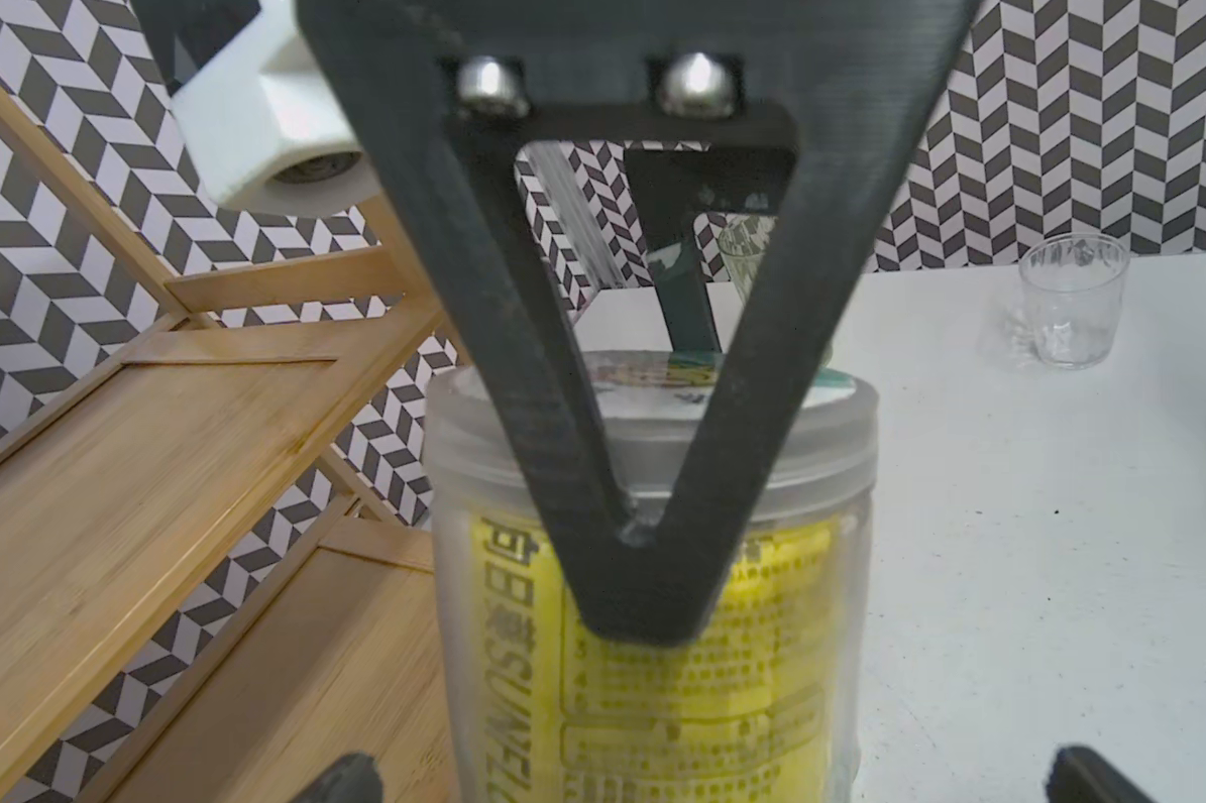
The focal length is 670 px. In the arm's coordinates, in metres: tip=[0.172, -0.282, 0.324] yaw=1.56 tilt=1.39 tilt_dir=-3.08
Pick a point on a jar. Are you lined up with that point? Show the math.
Jar: at (699, 708)
Spot straight below the gripper: (678, 762)
Gap right in the picture ≈ 0.005 m
Gap up in the picture ≈ 0.004 m
Picture right, in the arm's axes = (cos(yaw), sin(yaw)) = (cos(1.56), sin(1.56)) = (0.011, 1.000)
Picture up, in the arm's axes = (-sin(yaw), cos(yaw)) = (-1.000, 0.011)
Move = gap right · picture right + gap up · picture up = 0.005 · (0.011, 1.000) + 0.004 · (-1.000, 0.011) = (-0.004, 0.005) m
Target = tip + move = (0.172, -0.282) + (-0.004, 0.005) = (0.168, -0.277) m
Distance to move = √((-0.004)² + 0.005²) = 0.006 m
Lined up (within 0.02 m)? 0.006 < 0.02, so yes
